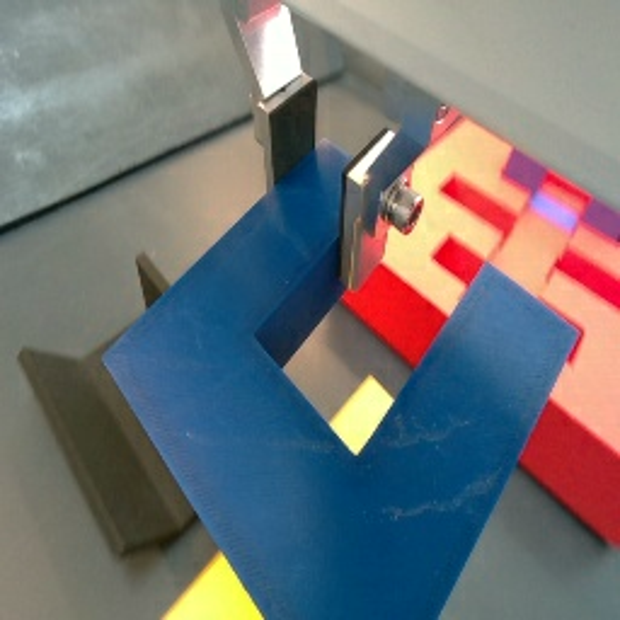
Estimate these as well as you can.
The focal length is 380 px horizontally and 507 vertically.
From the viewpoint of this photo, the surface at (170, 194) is 15.0 inches away.
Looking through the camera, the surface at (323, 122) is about 19.4 inches away.
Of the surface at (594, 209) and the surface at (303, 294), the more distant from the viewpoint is the surface at (594, 209).
